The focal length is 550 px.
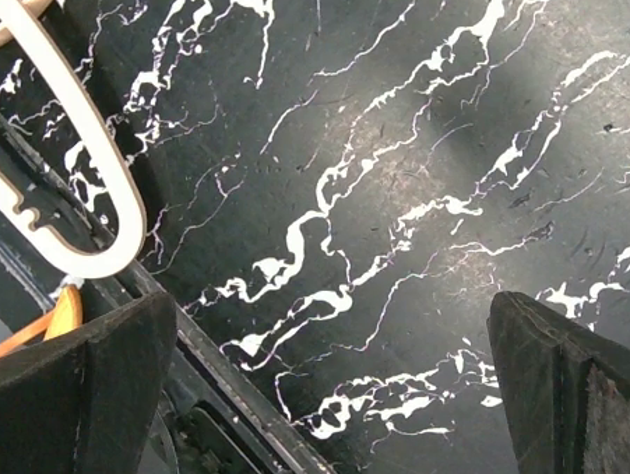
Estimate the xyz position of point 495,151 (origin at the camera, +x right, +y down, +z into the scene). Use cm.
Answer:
(9.9, -4.7, 29.5)

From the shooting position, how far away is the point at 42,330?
43.2cm

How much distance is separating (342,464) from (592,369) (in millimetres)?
346

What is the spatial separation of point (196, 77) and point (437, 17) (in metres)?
0.150

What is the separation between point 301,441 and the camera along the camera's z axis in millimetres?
405

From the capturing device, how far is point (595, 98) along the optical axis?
26.9 cm

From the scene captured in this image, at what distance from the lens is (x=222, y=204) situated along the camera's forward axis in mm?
364

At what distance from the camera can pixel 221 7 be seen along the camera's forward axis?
1.059ft

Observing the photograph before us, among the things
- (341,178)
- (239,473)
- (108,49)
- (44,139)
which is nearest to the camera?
(341,178)

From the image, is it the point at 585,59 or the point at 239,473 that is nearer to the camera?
the point at 585,59

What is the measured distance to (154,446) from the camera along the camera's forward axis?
17.83 inches

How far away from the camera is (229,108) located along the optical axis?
13.42 inches

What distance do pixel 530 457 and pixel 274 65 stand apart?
0.869ft

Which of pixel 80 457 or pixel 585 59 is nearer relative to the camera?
pixel 80 457

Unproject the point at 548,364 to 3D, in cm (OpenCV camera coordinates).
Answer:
(4.5, 2.4, 10.2)

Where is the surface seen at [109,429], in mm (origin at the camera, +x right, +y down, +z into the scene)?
(-41, 38, 112)

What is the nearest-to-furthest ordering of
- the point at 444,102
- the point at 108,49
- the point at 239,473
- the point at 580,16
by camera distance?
the point at 580,16 → the point at 444,102 → the point at 108,49 → the point at 239,473

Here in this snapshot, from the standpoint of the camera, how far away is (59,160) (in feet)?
1.303

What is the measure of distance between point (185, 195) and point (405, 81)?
16.3cm

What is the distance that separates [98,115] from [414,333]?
0.239 m

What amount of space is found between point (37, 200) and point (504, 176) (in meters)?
0.331

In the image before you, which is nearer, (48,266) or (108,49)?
(108,49)

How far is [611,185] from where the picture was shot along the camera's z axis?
27.9 centimetres
